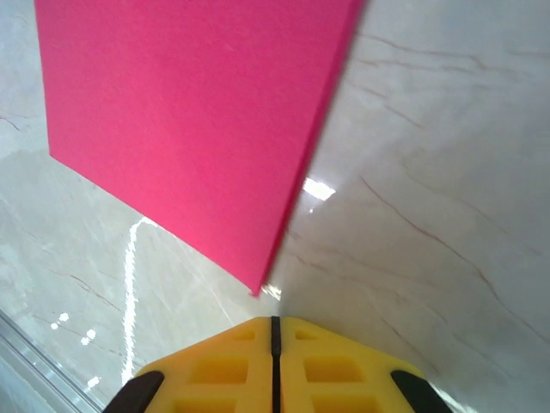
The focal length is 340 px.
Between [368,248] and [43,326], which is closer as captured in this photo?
[368,248]

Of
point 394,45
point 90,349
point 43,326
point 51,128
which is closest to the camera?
point 394,45

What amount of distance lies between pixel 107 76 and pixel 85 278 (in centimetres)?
9.3

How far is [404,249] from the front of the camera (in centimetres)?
6.9

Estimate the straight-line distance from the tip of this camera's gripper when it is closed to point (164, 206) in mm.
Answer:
50

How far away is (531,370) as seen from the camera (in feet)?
0.21

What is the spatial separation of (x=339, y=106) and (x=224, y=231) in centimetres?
4.6

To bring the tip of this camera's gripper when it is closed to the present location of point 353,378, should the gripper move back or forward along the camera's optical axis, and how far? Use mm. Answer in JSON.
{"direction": "back", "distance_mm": 25}

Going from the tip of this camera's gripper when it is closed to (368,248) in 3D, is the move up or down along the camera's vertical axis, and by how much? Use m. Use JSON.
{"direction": "up", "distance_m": 0.026}

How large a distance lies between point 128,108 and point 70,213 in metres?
0.06

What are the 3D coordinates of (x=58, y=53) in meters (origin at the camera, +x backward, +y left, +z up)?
(-0.101, 0.064, 0.046)

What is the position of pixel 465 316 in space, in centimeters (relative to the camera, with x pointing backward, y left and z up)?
(-6.8, -3.9, -2.2)

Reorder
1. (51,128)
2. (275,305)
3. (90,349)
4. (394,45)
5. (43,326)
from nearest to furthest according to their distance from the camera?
(394,45) → (275,305) → (51,128) → (90,349) → (43,326)

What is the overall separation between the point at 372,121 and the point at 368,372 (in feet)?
0.15

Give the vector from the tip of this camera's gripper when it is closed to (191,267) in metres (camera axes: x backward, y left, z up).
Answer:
(-0.014, 0.027, 0.016)

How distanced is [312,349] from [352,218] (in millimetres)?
29

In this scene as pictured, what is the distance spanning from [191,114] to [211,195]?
21 millimetres

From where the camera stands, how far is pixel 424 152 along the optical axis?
0.06 meters

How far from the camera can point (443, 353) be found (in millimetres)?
73

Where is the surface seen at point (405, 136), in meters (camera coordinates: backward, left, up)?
(-0.061, -0.024, 0.013)

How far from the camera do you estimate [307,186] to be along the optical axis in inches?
2.96

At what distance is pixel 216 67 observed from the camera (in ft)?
0.24

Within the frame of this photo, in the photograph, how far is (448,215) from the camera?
0.205ft

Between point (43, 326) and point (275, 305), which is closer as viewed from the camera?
point (275, 305)

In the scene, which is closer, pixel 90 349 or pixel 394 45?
pixel 394 45

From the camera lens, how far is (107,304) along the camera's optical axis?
0.14 m

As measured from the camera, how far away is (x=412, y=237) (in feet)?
0.22
